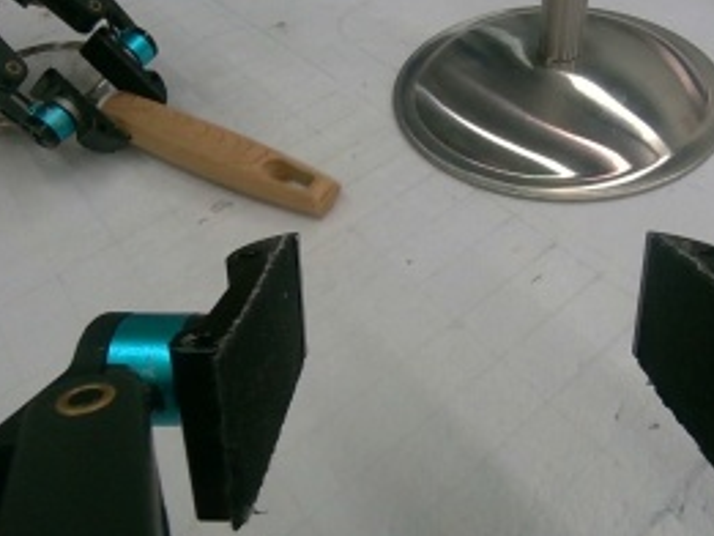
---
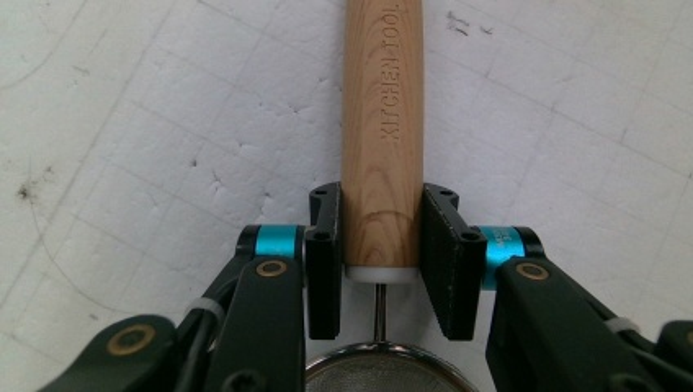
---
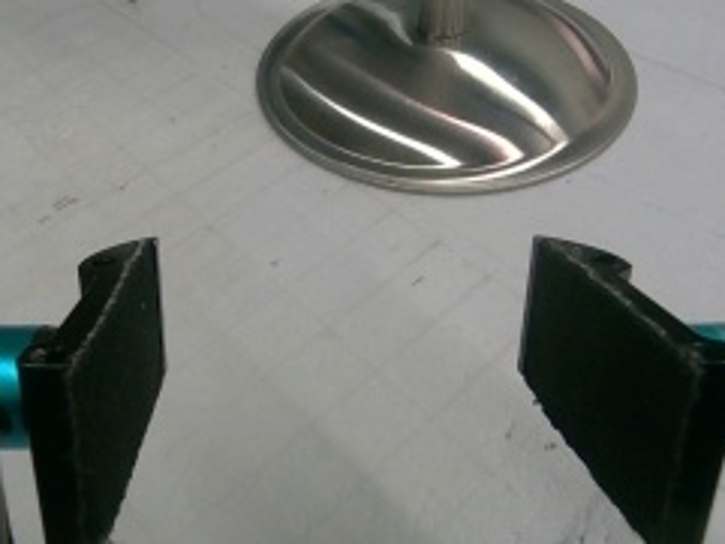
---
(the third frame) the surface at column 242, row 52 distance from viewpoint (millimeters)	283
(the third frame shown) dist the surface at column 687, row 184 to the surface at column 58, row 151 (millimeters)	224
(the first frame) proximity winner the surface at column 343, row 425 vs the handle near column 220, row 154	surface at column 343, row 425
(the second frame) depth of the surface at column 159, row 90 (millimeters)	112
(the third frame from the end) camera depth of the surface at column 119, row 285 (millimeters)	225
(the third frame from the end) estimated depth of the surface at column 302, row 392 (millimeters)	183
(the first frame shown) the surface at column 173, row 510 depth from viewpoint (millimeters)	167
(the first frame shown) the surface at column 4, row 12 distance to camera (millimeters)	397
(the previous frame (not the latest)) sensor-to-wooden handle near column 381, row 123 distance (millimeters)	83
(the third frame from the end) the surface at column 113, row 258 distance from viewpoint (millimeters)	234
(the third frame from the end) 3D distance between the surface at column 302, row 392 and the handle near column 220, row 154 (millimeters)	106
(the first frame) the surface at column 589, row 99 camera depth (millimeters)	237
